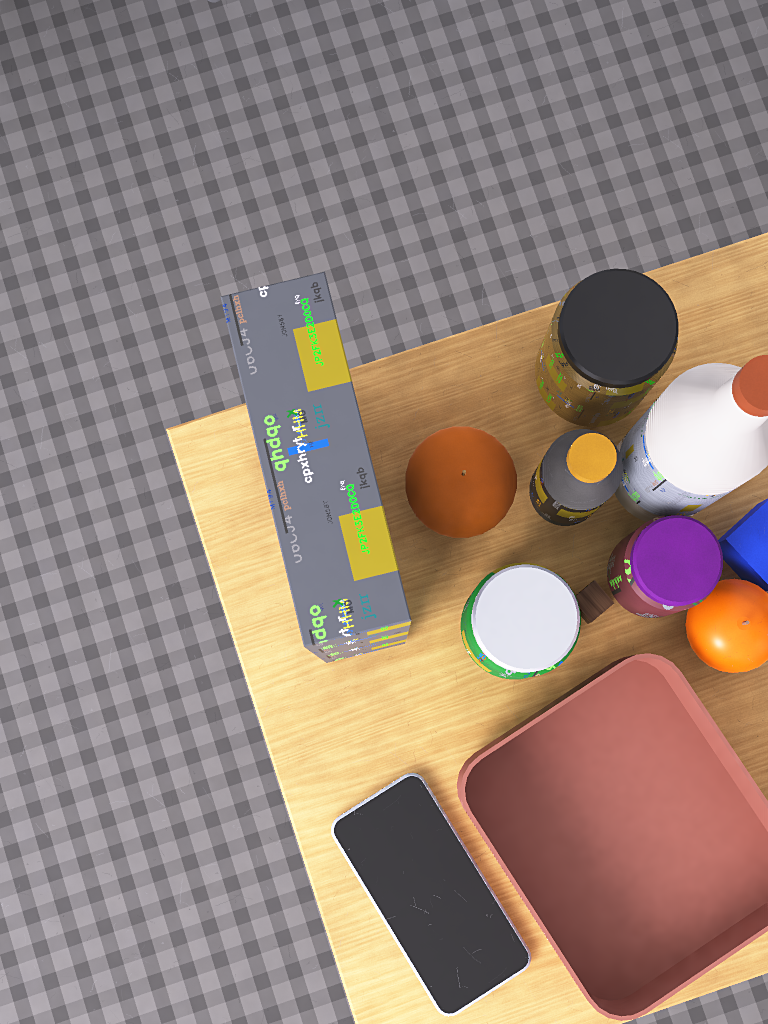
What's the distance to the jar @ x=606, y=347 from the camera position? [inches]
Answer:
Roughly 37 inches from the viewpoint.
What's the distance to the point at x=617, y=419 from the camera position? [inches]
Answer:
Roughly 42 inches from the viewpoint.
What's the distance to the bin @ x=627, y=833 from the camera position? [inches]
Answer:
Roughly 41 inches from the viewpoint.
